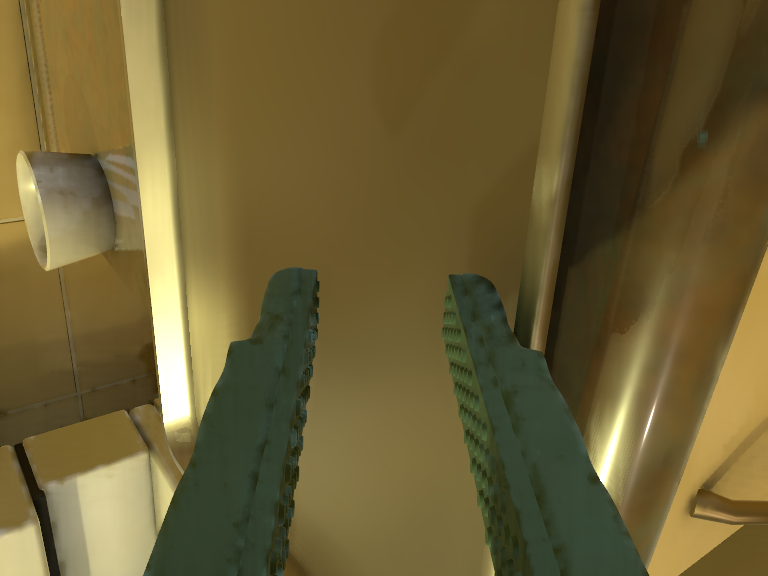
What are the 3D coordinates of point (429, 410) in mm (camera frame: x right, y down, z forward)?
(14, 37, 207)

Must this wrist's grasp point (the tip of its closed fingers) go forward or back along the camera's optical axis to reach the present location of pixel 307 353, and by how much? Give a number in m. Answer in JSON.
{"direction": "back", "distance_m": 0.039}

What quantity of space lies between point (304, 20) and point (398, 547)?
182mm

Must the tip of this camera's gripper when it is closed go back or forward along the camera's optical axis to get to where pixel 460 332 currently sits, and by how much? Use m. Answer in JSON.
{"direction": "back", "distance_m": 0.026}

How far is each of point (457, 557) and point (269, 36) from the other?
0.186 m

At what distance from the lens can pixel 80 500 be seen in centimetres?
57.0

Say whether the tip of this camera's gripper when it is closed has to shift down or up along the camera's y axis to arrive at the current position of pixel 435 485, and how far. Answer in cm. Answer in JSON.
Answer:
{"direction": "down", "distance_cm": 5.8}

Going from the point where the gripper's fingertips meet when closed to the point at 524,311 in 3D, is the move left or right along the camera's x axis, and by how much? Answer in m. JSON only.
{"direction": "right", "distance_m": 0.030}

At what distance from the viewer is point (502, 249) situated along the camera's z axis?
167 mm

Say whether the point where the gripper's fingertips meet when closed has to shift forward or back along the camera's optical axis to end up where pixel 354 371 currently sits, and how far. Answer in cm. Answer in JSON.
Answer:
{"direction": "forward", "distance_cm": 7.2}

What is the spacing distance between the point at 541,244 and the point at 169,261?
0.904 ft

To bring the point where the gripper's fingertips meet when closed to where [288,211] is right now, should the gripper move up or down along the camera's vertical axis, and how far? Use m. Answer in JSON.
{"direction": "up", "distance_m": 0.032}

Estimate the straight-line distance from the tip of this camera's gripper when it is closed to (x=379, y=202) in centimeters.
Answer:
4.8

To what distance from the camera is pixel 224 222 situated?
12.15 inches

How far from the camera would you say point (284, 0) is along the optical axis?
0.744 ft

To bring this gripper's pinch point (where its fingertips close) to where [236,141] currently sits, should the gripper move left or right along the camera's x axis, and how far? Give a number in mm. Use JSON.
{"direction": "left", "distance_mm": 60}

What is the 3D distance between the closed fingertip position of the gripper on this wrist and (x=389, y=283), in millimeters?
43

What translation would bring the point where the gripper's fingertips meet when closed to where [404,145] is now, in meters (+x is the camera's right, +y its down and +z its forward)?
(0.006, -0.043, 0.022)

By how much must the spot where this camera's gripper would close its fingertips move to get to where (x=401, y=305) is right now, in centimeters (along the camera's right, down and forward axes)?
(0.6, 0.2, 4.0)

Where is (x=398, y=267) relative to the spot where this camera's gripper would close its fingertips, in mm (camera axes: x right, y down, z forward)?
(5, -10, 37)
